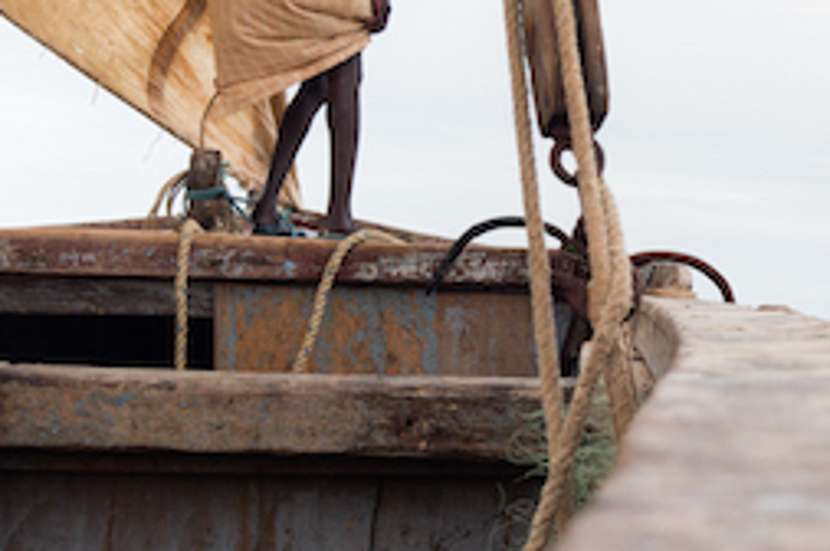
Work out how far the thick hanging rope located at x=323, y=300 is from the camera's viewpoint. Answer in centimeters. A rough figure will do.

408 centimeters or so.

